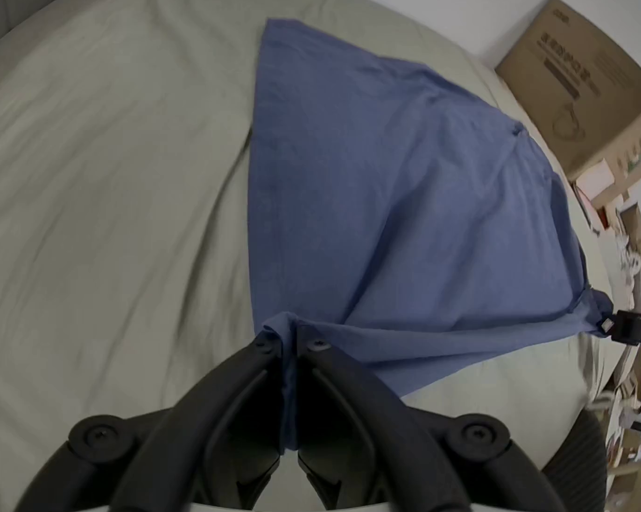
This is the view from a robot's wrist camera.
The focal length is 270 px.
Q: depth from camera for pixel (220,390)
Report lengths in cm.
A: 6.6
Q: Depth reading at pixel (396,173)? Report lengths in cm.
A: 24.6
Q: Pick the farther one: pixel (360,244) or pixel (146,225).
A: pixel (360,244)
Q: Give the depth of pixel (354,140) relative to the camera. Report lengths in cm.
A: 23.9
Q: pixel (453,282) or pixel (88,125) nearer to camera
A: pixel (88,125)
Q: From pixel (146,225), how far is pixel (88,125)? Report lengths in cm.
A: 11.6
